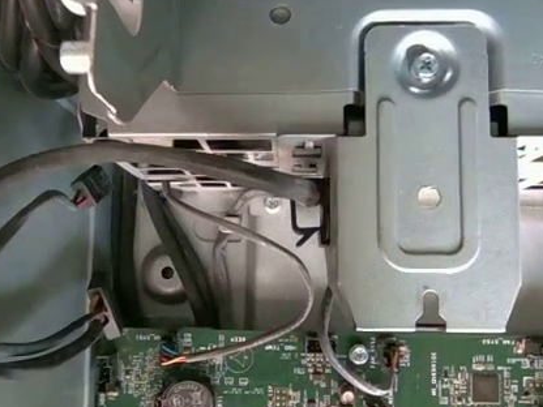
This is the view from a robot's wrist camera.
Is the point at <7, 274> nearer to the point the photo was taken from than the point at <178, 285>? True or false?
true
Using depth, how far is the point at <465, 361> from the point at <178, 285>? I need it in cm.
Somewhere around 12.7 cm.
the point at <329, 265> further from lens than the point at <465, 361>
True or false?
false
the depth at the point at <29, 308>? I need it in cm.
16.0 cm or so.
